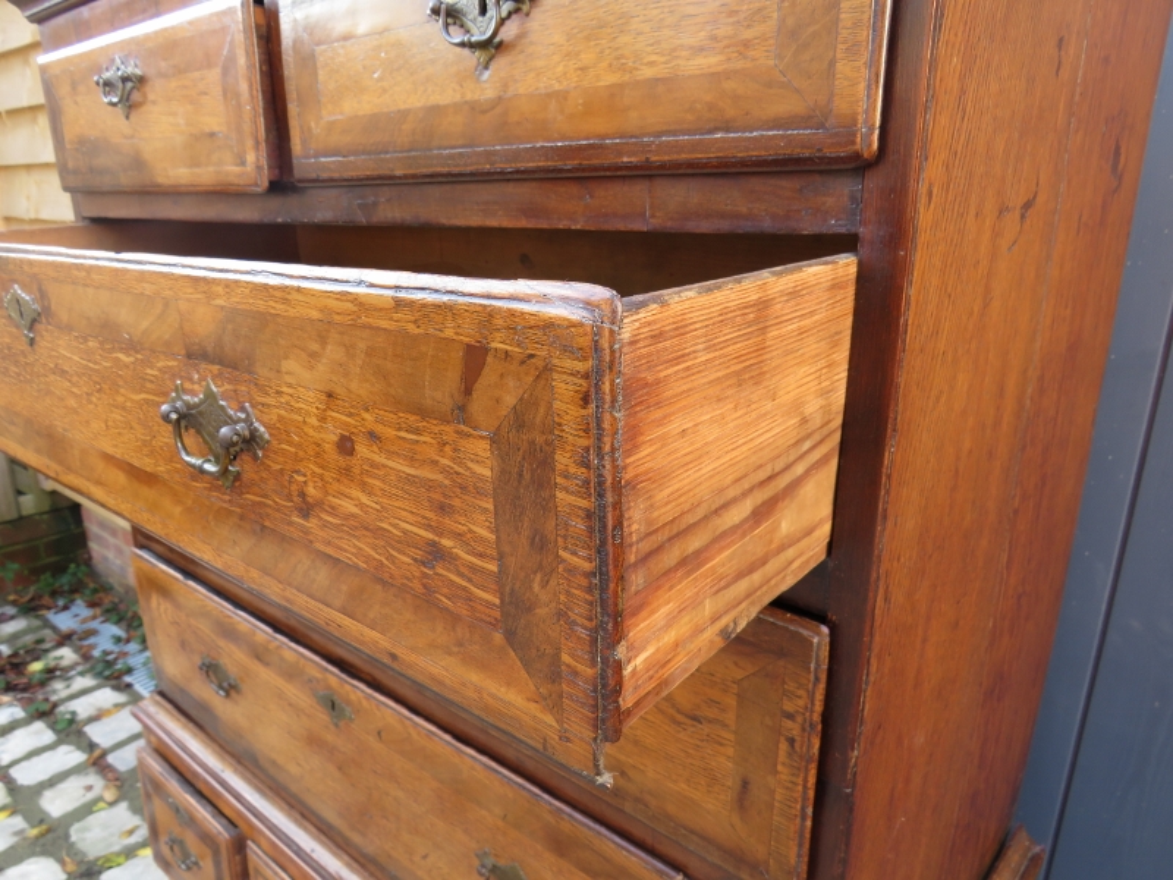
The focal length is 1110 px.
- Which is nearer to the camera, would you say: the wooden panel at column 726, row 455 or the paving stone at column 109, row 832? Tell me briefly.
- Closer: the wooden panel
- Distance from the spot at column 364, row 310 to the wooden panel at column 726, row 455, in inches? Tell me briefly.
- Around 7.1 in, point to point.
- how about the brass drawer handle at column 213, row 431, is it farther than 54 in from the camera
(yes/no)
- no
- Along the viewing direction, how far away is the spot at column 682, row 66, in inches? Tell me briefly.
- Somewhere near 23.3 in.
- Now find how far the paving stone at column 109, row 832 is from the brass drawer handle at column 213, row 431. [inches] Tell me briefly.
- roughly 45.0 in
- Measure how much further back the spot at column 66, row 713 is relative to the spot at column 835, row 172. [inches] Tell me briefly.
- About 48.5 in.
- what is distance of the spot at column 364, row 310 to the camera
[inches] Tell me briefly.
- 20.1 in from the camera.
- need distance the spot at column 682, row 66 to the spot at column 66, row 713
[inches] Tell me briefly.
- Roughly 65.0 in in a straight line.
